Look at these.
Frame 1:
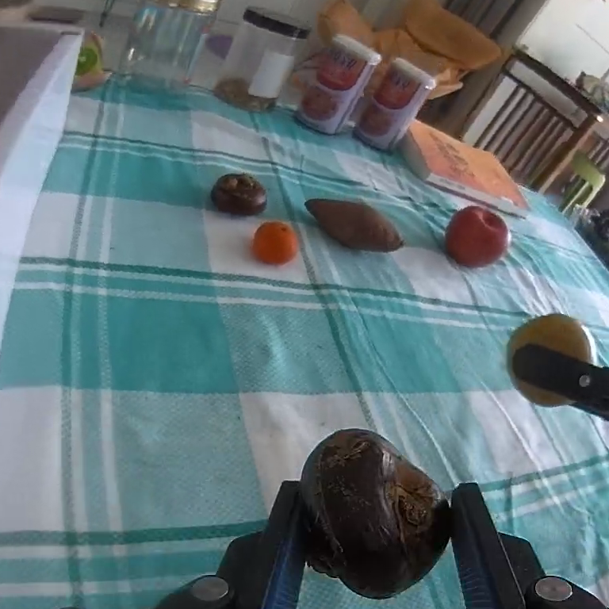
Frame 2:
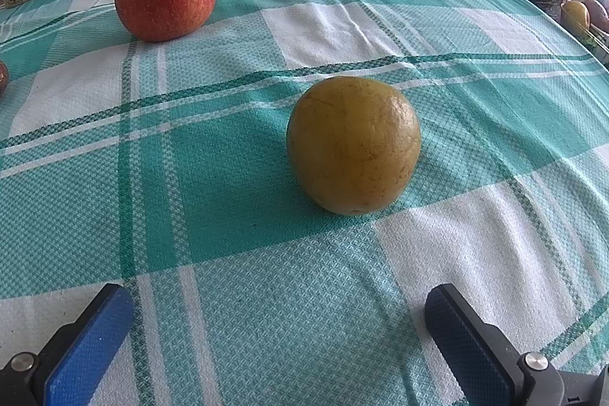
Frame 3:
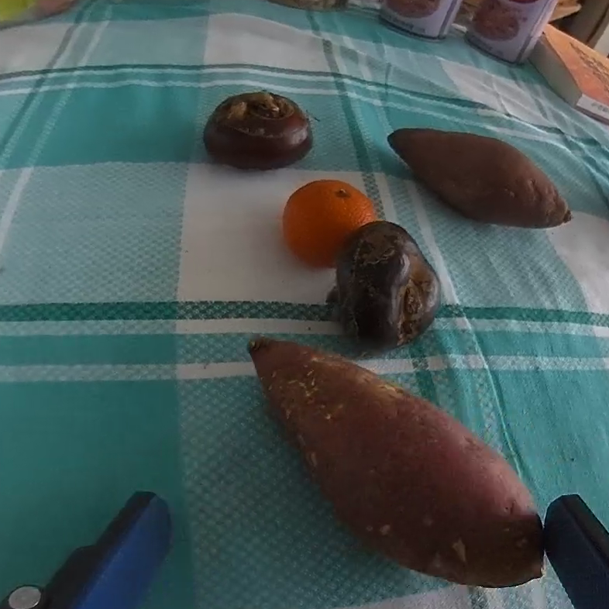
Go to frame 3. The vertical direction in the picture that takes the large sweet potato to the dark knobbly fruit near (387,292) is up.
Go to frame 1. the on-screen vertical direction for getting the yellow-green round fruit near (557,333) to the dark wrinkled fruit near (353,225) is up
